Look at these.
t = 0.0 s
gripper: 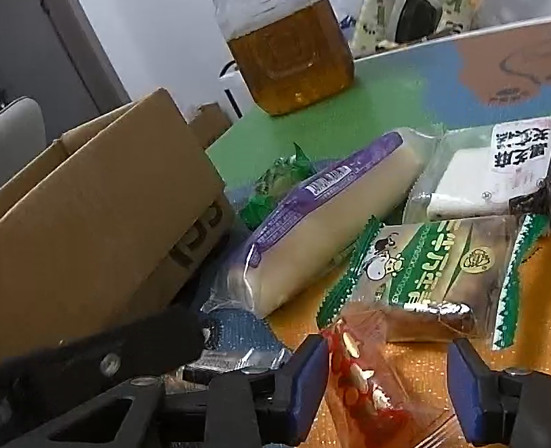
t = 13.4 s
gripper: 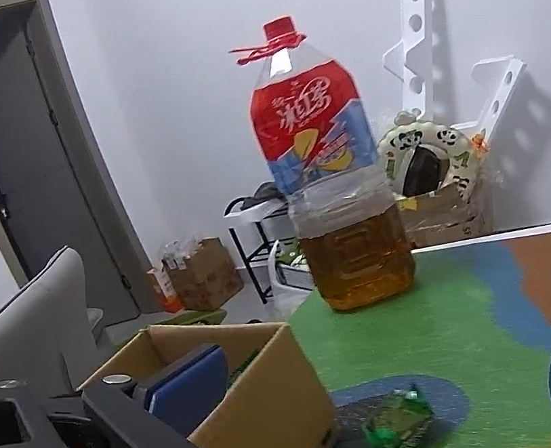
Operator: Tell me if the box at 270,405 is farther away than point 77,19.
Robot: no
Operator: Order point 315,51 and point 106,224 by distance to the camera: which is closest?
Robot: I'd say point 315,51.
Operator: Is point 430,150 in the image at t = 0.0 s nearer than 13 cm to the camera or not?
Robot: no
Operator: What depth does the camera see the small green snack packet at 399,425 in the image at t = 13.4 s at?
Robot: 27.7 cm or so.
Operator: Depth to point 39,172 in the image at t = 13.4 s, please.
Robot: It's 282.8 cm away.
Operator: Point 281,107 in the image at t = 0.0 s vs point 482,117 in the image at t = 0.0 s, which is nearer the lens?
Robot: That would be point 482,117 in the image at t = 0.0 s.
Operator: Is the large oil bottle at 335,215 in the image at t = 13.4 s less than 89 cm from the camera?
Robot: yes
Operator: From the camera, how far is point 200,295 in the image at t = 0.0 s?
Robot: That's 28.0 cm.
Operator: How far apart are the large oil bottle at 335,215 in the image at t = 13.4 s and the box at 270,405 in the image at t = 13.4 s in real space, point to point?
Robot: Somewhere around 23.6 cm.
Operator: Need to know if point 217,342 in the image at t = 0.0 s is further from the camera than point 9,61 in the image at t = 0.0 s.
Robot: no
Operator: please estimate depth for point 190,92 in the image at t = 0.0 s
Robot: 269.0 cm.
